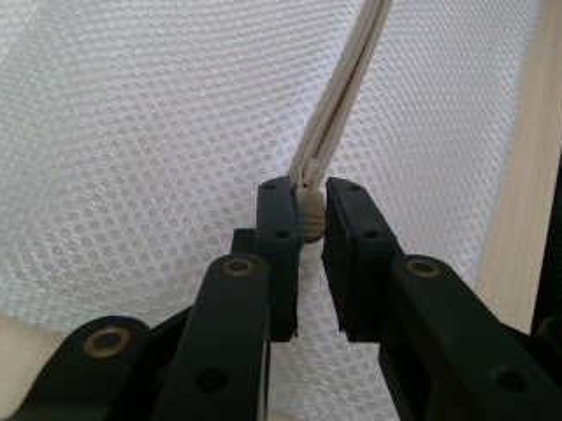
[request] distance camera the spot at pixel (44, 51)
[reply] Around 5.5 in
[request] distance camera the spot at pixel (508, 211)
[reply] Around 6.5 in
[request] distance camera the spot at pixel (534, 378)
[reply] Around 1.9 in
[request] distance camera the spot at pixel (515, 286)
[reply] Around 6.2 in
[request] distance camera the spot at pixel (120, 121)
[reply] Around 5.4 in
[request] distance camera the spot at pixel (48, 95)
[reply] Around 5.3 in
